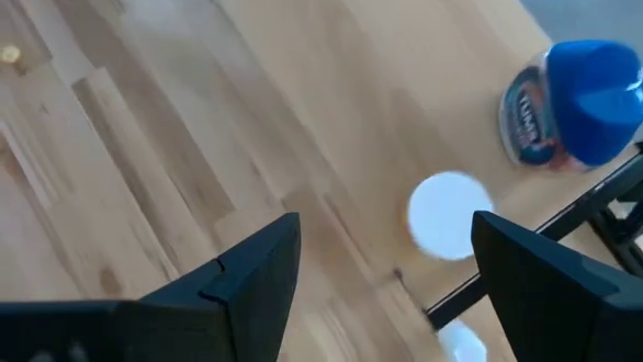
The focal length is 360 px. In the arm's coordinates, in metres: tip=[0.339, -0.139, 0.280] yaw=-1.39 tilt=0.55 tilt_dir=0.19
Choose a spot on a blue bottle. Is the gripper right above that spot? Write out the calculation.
Blue bottle: pixel (572, 105)
Where the gripper would land: (374, 230)
Error right in the image ≈ 0.097 m
Error up in the image ≈ 0.060 m
Image right, in the arm's axes = (cos(yaw), sin(yaw)) = (cos(-1.39), sin(-1.39)) = (0.180, -0.984)
Image up, in the arm's axes = (-sin(yaw), cos(yaw)) = (0.984, 0.180)
Move = error right * image right + error up * image up = 0.097 * (0.180, -0.984) + 0.060 * (0.984, 0.180) = (0.076, -0.085) m
Goal = tip + move = (0.339, -0.139) + (0.076, -0.085) = (0.415, -0.224) m
Length of the move = sqrt(0.076^2 + (-0.085)^2) = 0.114 m
Lined up (within 0.02 m)? 0.114 >= 0.02, so no
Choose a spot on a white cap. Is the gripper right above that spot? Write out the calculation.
White cap: pixel (450, 214)
Where the gripper would land: (374, 230)
Error right in the image ≈ 0.038 m
Error up in the image ≈ 0.007 m
Image right, in the arm's axes = (cos(yaw), sin(yaw)) = (cos(-1.39), sin(-1.39)) = (0.180, -0.984)
Image up, in the arm's axes = (-sin(yaw), cos(yaw)) = (0.984, 0.180)
Move = error right * image right + error up * image up = 0.038 * (0.180, -0.984) + 0.007 * (0.984, 0.180) = (0.014, -0.036) m
Goal = tip + move = (0.339, -0.139) + (0.014, -0.036) = (0.353, -0.175) m
Length of the move = sqrt(0.014^2 + (-0.036)^2) = 0.039 m
Lined up (within 0.02 m)? 0.039 >= 0.02, so no
